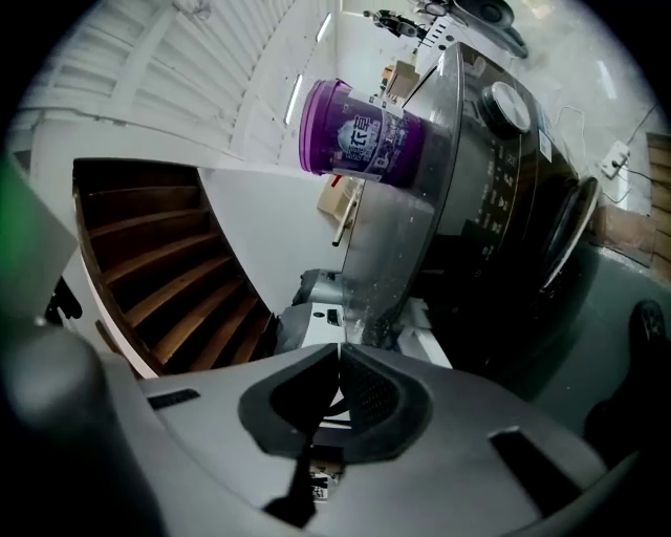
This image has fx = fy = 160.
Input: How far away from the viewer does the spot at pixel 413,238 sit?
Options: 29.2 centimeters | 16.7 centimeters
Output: 16.7 centimeters
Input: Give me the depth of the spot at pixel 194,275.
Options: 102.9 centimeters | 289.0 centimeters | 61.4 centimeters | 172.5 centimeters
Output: 102.9 centimeters
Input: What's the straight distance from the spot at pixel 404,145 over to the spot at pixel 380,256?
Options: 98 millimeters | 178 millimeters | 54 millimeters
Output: 178 millimeters
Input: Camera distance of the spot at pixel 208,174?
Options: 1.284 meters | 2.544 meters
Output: 1.284 meters
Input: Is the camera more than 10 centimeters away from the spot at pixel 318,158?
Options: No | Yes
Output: Yes
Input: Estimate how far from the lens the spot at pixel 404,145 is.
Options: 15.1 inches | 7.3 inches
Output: 7.3 inches
